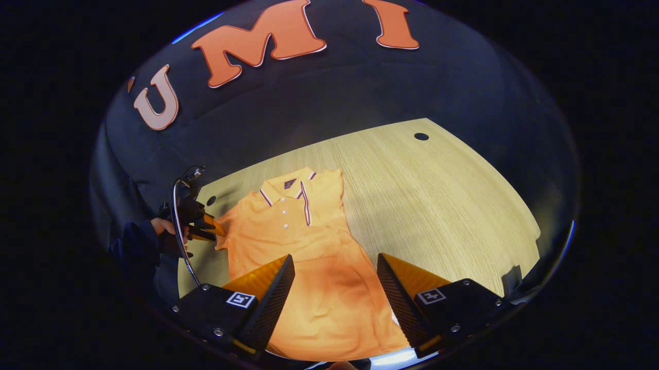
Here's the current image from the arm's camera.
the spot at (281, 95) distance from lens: 41cm
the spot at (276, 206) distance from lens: 42cm
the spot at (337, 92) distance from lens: 43cm
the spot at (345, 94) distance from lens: 44cm
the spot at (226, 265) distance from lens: 31cm
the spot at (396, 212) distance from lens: 32cm
